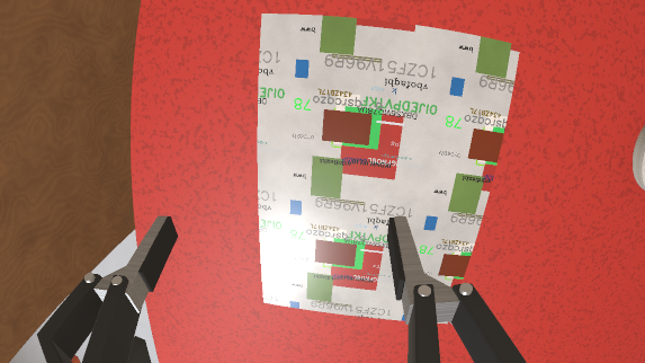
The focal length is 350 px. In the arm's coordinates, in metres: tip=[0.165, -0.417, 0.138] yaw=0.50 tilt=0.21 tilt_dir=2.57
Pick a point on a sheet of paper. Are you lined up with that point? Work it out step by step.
Sheet of paper: pixel (372, 153)
Where the gripper would land: (324, 135)
Offset right in the image ≈ 0.040 m
Offset up in the image ≈ -0.015 m
Image right, in the arm's axes = (cos(yaw), sin(yaw)) = (cos(0.50), sin(0.50)) = (0.878, 0.479)
Image up, in the arm's axes = (-sin(yaw), cos(yaw)) = (-0.479, 0.878)
Move = offset right × image right + offset up × image up = 0.040 × (0.878, 0.479) + (-0.015) × (-0.479, 0.878) = (0.042, 0.006) m
Target = tip + move = (0.165, -0.417) + (0.042, 0.006) = (0.207, -0.411) m
Distance to move = √(0.042² + 0.006²) = 0.042 m
Lined up (within 0.02 m)? 0.042 ≥ 0.02, so no
